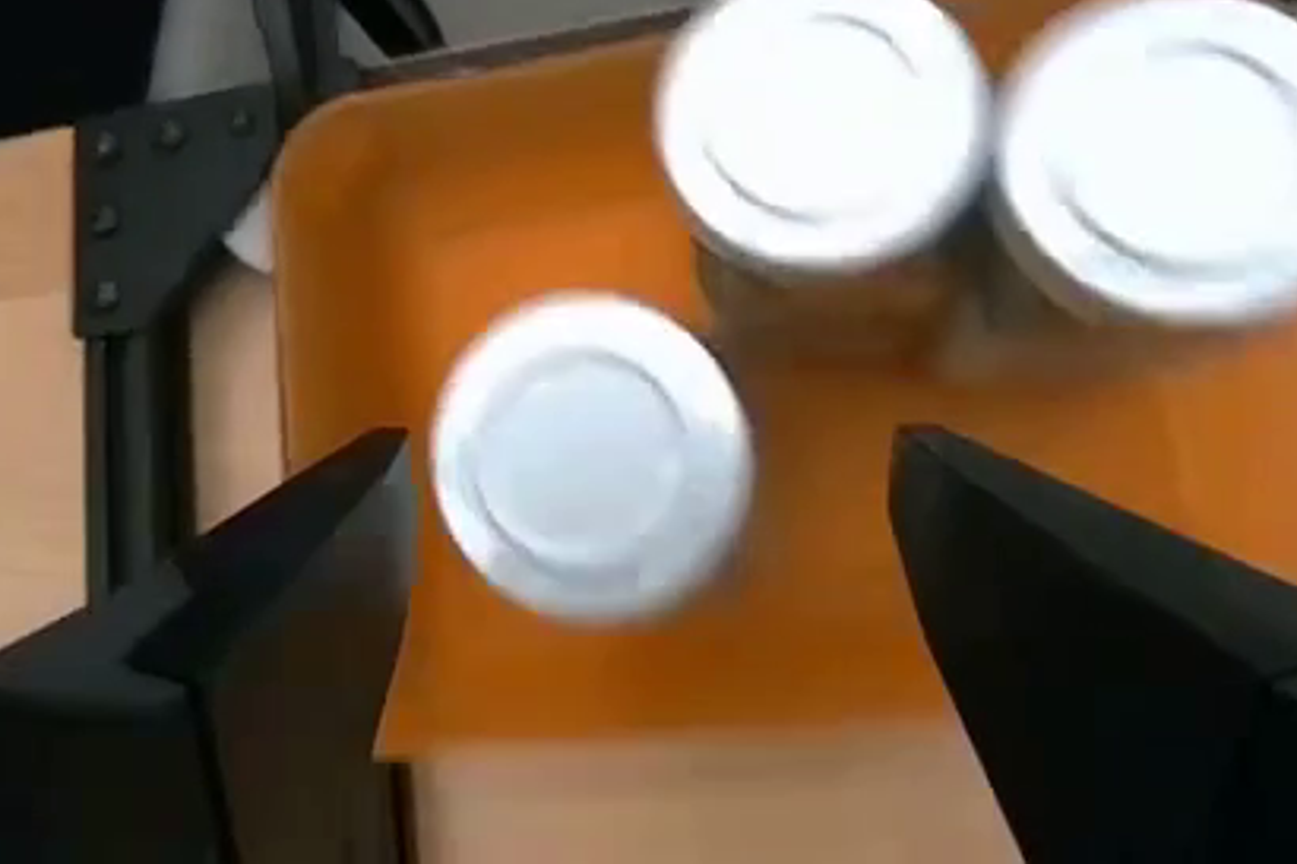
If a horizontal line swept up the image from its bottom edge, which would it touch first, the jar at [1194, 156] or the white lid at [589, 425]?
The white lid.
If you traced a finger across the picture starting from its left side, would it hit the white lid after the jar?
No.
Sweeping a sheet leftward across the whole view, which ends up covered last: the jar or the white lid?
The white lid.
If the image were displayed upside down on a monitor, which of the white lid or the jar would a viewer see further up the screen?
The white lid.
